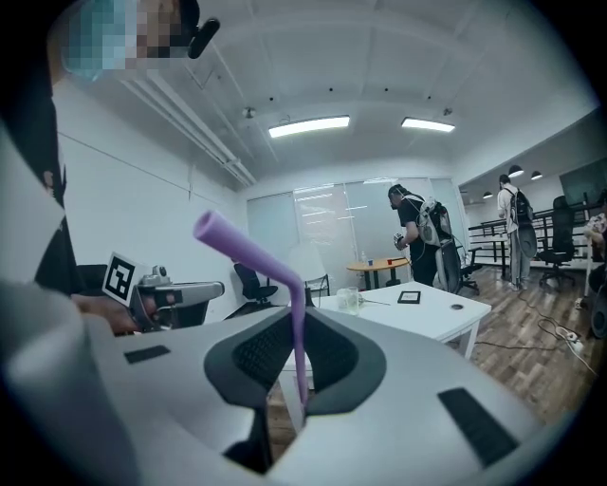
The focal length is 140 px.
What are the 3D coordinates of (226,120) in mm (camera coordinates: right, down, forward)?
(-1262, -1959, 1763)

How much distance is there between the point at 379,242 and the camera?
2.702 metres

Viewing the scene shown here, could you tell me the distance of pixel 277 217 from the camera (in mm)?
2963

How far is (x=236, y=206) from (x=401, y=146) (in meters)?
4.261

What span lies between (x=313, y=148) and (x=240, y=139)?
63.51 inches

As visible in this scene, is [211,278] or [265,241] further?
[265,241]

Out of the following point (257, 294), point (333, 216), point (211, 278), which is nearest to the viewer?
point (211, 278)

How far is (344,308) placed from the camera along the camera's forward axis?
0.694m

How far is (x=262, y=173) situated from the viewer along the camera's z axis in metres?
3.091

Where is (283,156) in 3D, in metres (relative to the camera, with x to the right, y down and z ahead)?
(-0.472, -1.954, 3.051)

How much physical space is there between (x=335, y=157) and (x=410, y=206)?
2.391 m

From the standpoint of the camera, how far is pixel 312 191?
2928 mm

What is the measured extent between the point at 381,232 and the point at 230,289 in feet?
10.394

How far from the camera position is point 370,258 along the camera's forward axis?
270.0cm

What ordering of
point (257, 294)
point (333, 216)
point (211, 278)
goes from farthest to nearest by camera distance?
point (333, 216) > point (257, 294) > point (211, 278)

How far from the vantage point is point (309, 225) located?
2.873m

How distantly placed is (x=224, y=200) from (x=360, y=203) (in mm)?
2795

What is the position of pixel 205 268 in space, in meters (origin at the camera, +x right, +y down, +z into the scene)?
(-1.499, 0.437, 1.918)

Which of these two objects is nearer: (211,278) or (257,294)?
(211,278)

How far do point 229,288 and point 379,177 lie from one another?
12.587ft

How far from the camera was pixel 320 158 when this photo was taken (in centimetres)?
295.8

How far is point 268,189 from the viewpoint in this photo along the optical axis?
3039 millimetres
